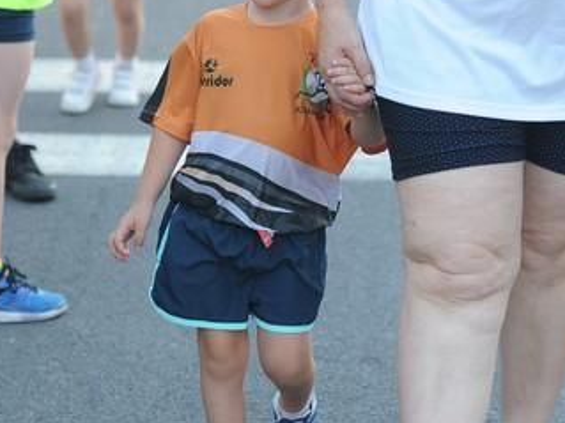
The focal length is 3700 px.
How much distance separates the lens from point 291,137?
23.7 feet

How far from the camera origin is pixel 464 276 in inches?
255

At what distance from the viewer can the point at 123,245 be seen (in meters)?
7.22

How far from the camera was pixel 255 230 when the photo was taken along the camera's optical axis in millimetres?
7194

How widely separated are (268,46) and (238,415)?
0.76 meters

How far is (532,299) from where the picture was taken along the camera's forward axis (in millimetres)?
7011

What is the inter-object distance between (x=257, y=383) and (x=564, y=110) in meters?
2.65

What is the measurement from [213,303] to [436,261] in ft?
2.87

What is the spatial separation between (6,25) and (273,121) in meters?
2.58

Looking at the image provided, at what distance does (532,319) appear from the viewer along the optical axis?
277 inches

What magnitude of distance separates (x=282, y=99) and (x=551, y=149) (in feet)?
2.68

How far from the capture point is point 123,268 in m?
10.6

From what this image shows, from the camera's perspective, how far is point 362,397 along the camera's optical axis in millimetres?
8816

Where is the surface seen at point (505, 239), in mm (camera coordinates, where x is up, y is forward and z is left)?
(-50, 6503, -392)

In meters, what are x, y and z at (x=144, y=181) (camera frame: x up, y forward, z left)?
(0.06, 7.32, 0.27)

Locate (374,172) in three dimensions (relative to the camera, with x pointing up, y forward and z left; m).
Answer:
(0.13, 12.23, -0.30)

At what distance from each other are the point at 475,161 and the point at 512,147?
3.6 inches

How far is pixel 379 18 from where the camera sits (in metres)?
6.50
